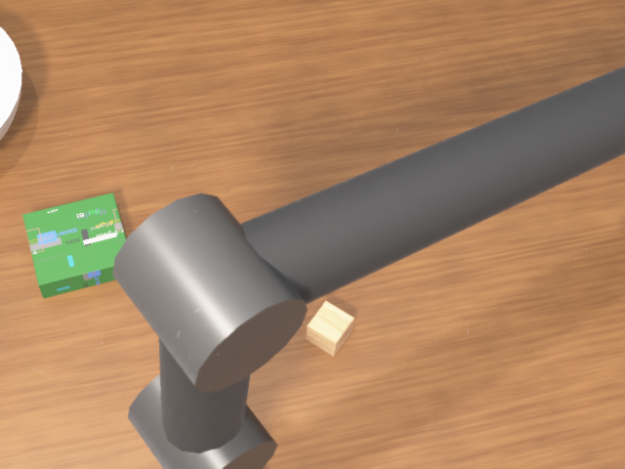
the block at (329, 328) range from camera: 84.1 centimetres
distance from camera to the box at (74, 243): 87.1 centimetres
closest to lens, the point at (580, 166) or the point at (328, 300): the point at (580, 166)
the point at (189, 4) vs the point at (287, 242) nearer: the point at (287, 242)
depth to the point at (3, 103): 94.6 centimetres
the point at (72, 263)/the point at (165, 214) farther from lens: the point at (72, 263)
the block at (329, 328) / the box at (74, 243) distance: 23.1 centimetres
